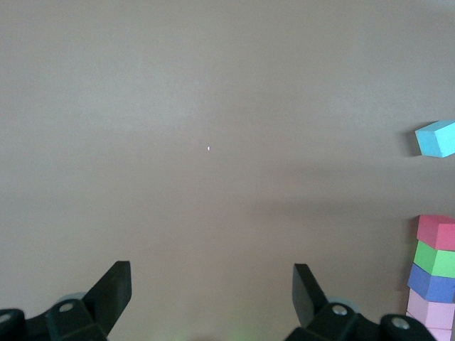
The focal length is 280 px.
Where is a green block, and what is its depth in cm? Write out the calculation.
Pixel: (436, 262)
Opposite edges: (431, 275), (439, 250)
Span in the image = sqrt((439 - 431)**2 + (275 - 250)**2) = 26 px
Actual span ~ 5.9 cm
Depth = focal length * actual span / span in the image = 280 * 5.9 / 26 = 63.5 cm
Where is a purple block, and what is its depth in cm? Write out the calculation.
Pixel: (434, 288)
Opposite edges: (426, 300), (435, 276)
Span in the image = sqrt((435 - 426)**2 + (300 - 276)**2) = 26 px
Actual span ~ 5.9 cm
Depth = focal length * actual span / span in the image = 280 * 5.9 / 26 = 63.5 cm
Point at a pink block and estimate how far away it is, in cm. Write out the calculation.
Pixel: (436, 229)
Opposite edges: (436, 215), (436, 249)
Span in the image = 249 - 215 = 34 px
Actual span ~ 7.7 cm
Depth = focal length * actual span / span in the image = 280 * 7.7 / 34 = 63.4 cm
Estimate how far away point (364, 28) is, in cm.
57.5
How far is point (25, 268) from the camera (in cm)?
66.3
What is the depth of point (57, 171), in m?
0.625
